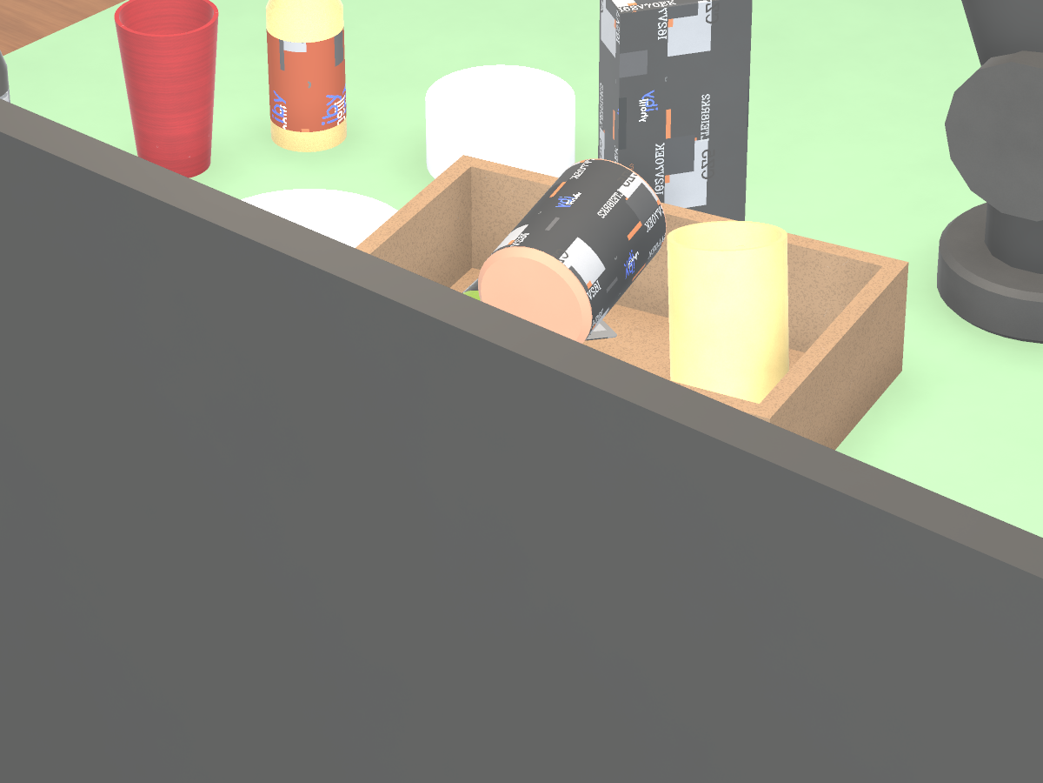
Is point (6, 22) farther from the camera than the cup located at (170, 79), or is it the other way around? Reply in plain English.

Depth comparison of point (6, 22) and the cup located at (170, 79): the farther is point (6, 22).

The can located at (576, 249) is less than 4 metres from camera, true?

yes

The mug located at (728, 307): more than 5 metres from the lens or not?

no

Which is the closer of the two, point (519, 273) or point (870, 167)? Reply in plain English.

Checking point (519, 273) against point (870, 167), the one with less depth is point (519, 273).

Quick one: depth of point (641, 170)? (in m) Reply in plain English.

Point (641, 170) appears at a camera distance of 2.23 metres.

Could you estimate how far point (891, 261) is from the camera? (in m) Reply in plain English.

The distance between the lens and point (891, 261) is 2.15 metres.

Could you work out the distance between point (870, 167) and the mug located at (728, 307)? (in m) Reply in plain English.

distance from point (870, 167) to the mug located at (728, 307) is roughly 0.38 metres

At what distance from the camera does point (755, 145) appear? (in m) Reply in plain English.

The estimated depth of point (755, 145) from the camera is 2.44 metres.

